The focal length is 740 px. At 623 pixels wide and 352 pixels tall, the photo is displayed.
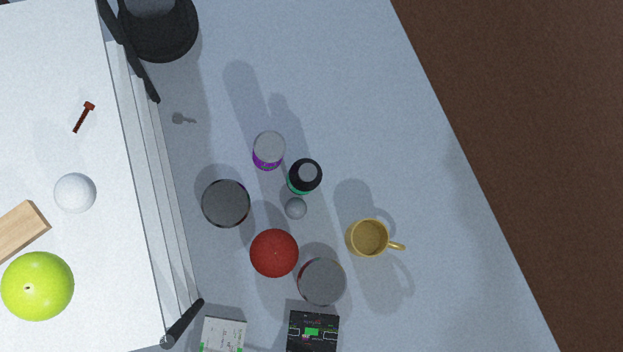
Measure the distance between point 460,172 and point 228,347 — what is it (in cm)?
51.5

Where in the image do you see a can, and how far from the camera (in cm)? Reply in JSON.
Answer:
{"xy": [268, 150], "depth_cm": 117.6}

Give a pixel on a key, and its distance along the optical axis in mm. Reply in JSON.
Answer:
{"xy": [181, 119], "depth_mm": 1299}

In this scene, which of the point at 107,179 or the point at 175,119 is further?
the point at 175,119

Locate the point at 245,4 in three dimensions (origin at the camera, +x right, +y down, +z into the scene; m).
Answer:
(-0.120, -0.312, 1.334)

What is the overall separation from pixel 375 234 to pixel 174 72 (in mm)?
460

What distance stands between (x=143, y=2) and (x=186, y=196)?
361 millimetres

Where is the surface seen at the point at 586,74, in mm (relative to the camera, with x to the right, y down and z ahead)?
(858, -317, 2297)

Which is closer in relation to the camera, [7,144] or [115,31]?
[7,144]

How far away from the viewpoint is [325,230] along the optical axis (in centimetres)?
130.6

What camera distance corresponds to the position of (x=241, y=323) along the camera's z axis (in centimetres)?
124.6

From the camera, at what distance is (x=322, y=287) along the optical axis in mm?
1260

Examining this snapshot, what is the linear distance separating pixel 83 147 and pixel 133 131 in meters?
0.188

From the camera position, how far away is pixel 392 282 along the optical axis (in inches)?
51.47

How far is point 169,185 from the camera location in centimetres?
127.3

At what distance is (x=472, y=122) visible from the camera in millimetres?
2248

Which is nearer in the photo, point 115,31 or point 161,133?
point 115,31

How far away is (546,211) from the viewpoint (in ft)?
7.352

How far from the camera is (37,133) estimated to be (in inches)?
28.63
